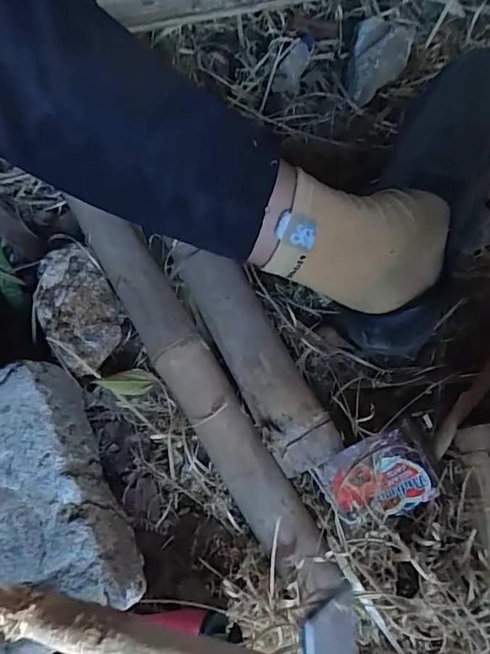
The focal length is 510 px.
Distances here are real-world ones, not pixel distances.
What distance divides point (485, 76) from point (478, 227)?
5.08 inches

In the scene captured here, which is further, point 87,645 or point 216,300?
point 216,300

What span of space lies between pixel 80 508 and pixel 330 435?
0.19m

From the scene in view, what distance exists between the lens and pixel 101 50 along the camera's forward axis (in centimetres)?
33.8

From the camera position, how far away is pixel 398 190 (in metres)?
0.40

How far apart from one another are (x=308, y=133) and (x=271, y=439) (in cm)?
31.0

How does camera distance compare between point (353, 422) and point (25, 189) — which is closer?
point (353, 422)

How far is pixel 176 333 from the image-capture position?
430mm

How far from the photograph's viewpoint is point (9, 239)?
506mm

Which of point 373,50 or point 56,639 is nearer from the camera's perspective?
point 56,639

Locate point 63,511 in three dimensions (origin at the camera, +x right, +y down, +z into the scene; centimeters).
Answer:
(-12.3, 12.5, 34.5)

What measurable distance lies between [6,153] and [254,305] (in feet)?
0.71

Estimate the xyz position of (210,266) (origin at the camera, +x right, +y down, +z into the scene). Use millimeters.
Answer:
(-29, -52, 437)

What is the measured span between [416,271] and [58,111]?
28.2 cm

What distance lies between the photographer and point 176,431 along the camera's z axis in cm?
44.2

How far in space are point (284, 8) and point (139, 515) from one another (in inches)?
20.58

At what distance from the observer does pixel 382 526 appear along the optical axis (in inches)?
15.85

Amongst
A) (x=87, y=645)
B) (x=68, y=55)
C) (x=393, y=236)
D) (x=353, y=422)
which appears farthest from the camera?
(x=353, y=422)

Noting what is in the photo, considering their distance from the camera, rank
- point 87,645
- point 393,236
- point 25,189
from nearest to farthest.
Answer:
point 87,645
point 393,236
point 25,189

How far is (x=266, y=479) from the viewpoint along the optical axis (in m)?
0.40

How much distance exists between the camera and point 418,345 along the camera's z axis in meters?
0.46

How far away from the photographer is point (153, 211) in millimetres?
374

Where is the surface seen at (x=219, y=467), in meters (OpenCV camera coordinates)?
(-0.021, 0.116, 0.419)
